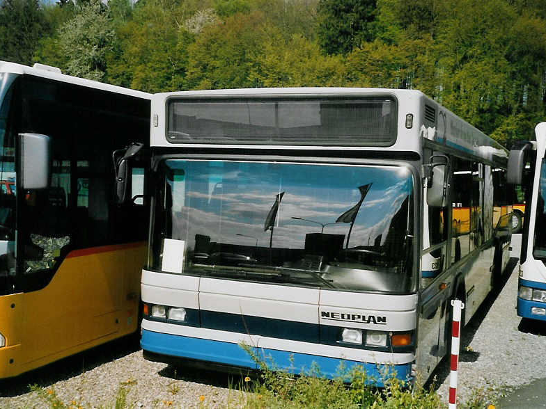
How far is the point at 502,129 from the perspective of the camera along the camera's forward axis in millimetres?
35990

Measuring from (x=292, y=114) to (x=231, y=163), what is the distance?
0.67 metres

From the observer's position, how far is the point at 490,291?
10.4 meters

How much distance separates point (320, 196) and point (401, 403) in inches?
66.7

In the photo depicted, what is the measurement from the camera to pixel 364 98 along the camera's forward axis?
186 inches

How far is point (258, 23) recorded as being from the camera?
38170 mm

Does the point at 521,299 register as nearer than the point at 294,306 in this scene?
No

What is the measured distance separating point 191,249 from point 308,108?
160cm

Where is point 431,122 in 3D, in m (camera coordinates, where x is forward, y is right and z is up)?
(5.02, 1.36, 0.71)

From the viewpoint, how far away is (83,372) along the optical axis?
5878 millimetres

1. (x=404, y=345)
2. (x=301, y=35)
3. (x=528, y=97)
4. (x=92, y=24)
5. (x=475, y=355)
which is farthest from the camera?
(x=92, y=24)

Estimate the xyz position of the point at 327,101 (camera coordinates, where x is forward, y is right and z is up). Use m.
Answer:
(4.85, 0.45, 0.85)

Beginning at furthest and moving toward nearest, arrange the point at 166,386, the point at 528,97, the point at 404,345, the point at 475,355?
the point at 528,97
the point at 475,355
the point at 166,386
the point at 404,345

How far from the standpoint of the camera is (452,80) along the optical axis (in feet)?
121

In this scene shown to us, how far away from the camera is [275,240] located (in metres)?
4.84

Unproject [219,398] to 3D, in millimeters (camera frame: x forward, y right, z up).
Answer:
(5244, -483, -1735)

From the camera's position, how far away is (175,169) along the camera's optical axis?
5.29 meters

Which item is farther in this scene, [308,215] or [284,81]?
[284,81]

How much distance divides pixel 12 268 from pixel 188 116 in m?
2.00

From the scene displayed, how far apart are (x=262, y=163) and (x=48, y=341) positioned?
2.61 metres

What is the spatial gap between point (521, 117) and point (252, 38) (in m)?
18.7

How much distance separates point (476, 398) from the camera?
435cm
